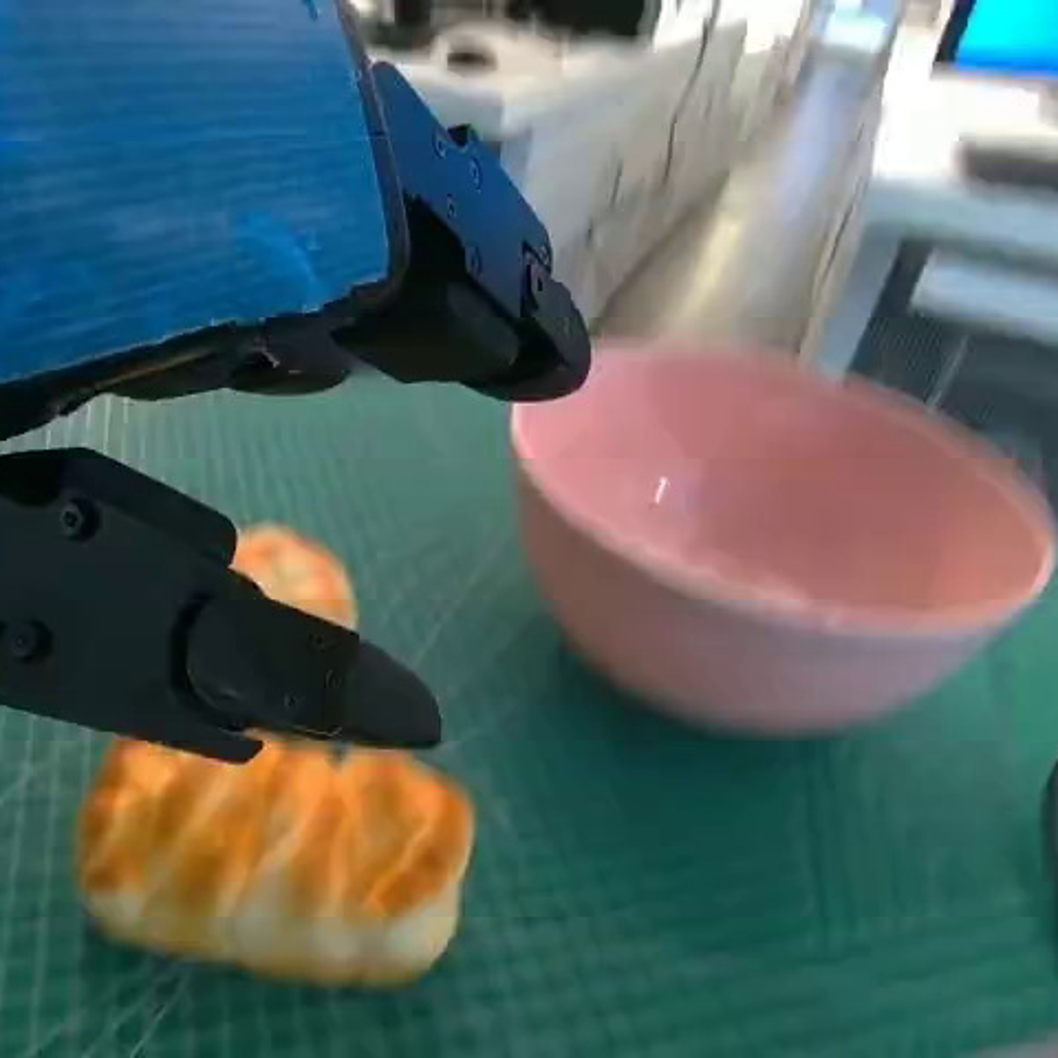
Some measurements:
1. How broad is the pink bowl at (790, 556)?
17.7 cm or so.
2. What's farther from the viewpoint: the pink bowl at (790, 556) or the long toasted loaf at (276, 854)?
The pink bowl is further.
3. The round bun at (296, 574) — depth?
31.7 cm.
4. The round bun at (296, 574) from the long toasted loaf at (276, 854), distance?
Best guess: 11.8 cm.
